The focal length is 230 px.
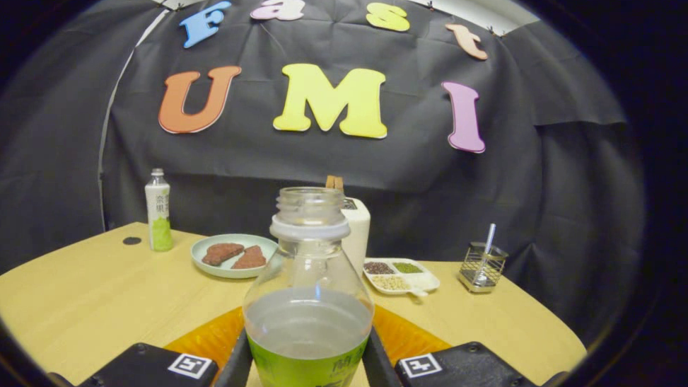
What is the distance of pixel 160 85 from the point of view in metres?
0.561

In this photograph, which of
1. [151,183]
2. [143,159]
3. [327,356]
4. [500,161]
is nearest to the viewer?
[327,356]

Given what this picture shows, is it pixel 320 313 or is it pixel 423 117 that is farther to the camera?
pixel 423 117

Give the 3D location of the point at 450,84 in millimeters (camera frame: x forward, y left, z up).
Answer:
(674, -405, 464)

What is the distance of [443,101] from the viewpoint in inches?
26.46

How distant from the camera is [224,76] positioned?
1.986 ft

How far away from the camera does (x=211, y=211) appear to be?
61.7 cm

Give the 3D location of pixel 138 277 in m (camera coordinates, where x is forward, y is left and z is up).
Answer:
(0.267, 0.384, -0.175)

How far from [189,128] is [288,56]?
1.430ft

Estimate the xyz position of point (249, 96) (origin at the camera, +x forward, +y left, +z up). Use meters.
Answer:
(0.619, 0.284, 0.364)

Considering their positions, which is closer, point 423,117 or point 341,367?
point 341,367

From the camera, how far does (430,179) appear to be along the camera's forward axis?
673mm

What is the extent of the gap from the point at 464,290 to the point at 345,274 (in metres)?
0.481

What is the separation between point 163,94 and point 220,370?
963 millimetres

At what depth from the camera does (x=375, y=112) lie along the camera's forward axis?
0.656 metres

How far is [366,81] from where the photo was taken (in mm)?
653

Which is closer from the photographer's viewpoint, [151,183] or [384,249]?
[151,183]

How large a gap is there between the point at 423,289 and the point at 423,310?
0.213 feet

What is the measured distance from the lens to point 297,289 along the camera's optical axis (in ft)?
0.274

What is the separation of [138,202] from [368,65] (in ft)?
3.259

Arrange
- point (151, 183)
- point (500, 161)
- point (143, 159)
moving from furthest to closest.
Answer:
point (500, 161) → point (143, 159) → point (151, 183)

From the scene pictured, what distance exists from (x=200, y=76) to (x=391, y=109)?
0.681 m

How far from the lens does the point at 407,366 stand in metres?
0.058
